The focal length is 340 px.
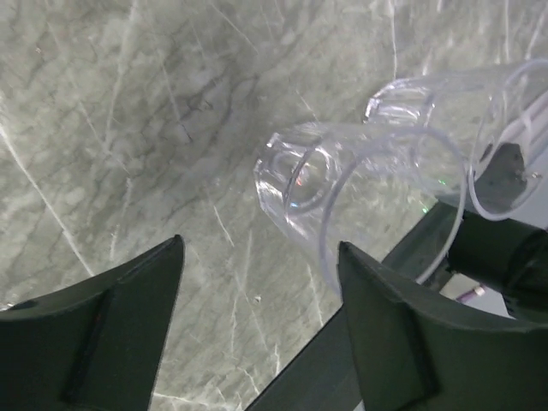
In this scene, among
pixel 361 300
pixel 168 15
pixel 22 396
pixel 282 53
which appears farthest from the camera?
pixel 282 53

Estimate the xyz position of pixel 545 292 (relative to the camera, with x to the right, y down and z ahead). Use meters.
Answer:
(0.186, 0.058, 0.226)

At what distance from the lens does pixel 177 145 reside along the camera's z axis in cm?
18.0

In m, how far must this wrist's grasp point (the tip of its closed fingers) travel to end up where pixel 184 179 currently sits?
0.067

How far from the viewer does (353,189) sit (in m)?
0.248

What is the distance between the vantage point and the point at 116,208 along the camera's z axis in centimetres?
17.5

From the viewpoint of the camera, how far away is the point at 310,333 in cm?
27.4

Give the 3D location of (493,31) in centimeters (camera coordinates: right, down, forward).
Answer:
(17.8, -14.2, 26.7)

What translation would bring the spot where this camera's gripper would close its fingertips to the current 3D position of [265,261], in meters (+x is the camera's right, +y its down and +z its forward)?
(0.001, 0.019, 0.082)

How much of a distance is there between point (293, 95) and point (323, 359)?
8.64 inches

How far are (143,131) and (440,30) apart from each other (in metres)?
0.220

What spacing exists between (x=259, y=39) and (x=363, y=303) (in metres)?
0.149

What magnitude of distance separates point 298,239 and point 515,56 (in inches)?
9.99

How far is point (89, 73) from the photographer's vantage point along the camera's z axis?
15.2 cm

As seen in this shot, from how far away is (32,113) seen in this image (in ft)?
0.481

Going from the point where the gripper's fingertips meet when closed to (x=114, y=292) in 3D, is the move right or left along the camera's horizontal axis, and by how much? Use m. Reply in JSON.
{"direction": "left", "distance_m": 0.036}

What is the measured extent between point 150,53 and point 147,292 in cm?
11.6

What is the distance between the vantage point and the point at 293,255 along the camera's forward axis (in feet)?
0.791

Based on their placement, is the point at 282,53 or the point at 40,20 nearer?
the point at 40,20

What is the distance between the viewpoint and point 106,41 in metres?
0.151

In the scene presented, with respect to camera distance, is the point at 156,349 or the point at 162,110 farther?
the point at 162,110

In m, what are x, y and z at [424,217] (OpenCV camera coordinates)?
(0.136, 0.008, 0.299)

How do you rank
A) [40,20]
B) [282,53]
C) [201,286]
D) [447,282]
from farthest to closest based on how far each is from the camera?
[447,282], [201,286], [282,53], [40,20]

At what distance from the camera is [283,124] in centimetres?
20.6

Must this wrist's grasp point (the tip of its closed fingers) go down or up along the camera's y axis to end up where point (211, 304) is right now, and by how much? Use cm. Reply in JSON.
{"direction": "down", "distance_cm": 4.6}

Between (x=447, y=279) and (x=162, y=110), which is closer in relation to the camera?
(x=162, y=110)

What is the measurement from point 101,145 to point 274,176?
100 millimetres
